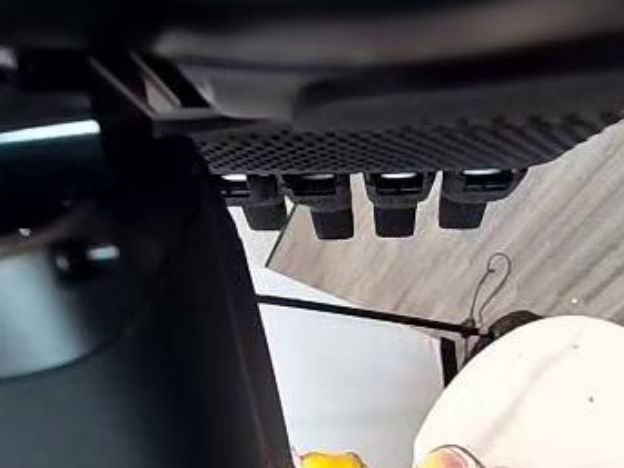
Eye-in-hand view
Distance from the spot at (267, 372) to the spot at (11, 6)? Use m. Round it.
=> 0.05 meters
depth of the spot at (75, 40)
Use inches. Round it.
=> 2 inches
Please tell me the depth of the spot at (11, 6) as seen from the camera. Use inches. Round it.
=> 2 inches
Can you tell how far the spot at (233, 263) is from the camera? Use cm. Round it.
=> 7 centimeters
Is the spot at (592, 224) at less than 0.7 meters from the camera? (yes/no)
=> no
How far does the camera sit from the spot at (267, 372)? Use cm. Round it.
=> 7 centimeters
